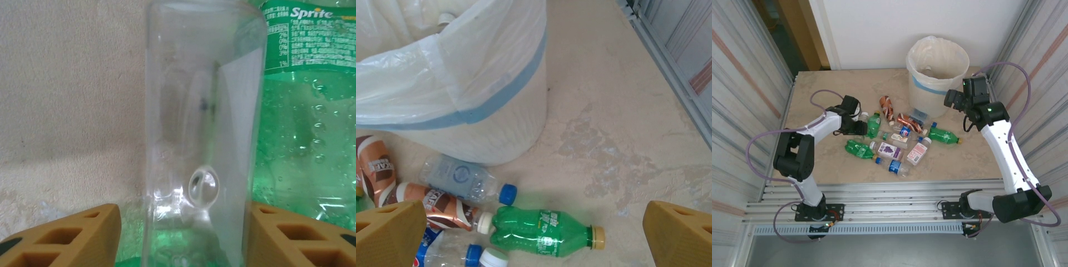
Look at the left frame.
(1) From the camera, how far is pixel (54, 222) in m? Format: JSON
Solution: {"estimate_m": 0.074}
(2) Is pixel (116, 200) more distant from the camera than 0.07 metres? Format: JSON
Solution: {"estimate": true}
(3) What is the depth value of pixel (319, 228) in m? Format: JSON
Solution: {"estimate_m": 0.065}
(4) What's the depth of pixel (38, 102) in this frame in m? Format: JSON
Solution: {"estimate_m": 0.121}
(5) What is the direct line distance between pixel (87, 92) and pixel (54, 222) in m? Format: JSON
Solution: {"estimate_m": 0.074}
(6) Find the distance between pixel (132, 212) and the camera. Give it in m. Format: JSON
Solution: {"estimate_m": 0.139}
